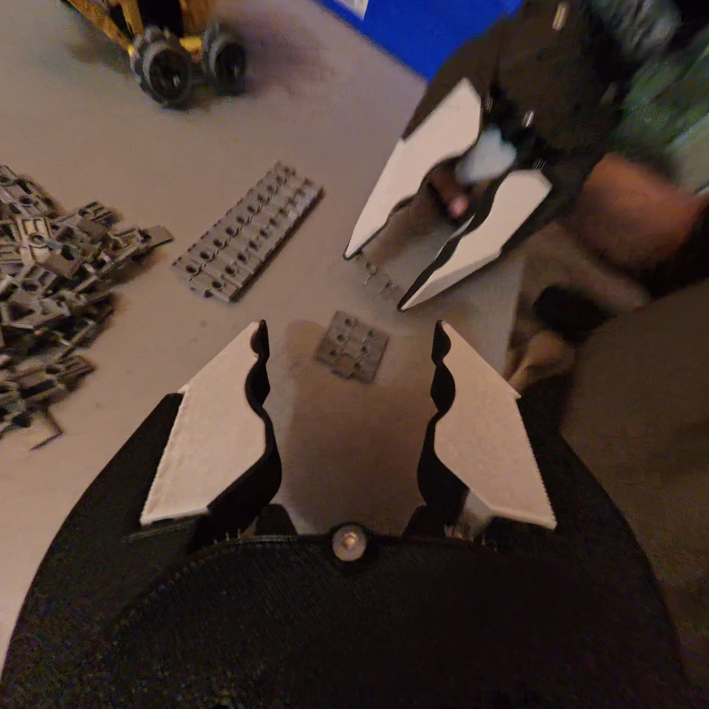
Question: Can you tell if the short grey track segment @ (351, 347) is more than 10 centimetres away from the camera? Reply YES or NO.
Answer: YES

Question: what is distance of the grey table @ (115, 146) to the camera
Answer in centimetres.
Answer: about 19.1 centimetres

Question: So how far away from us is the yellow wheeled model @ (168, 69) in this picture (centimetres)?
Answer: about 19.6 centimetres

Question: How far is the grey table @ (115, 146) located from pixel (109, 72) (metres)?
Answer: about 0.071 metres

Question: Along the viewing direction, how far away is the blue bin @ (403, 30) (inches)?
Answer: about 12.4 inches

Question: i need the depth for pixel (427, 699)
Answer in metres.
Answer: about 0.037 metres

